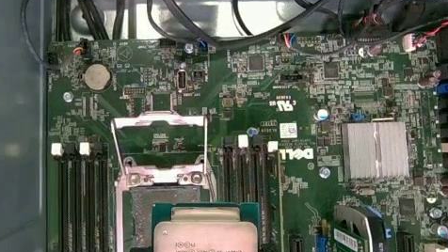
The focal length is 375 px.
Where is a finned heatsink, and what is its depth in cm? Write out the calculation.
Position in the image: (376, 149)
Edge pixels: (343, 152), (407, 148)
Size in the image = √((407 - 343)² + (152 - 148)²) = 64 px
Physical size ≈ 4.7 cm
Depth = focal length · physical size / size in the image = 375 · 4.7 / 64 = 27.5 cm
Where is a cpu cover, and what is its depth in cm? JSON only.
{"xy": [160, 120], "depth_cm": 28.7}
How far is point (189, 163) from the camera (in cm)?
28.2
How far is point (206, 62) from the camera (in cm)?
29.1
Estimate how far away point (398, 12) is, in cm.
28.9
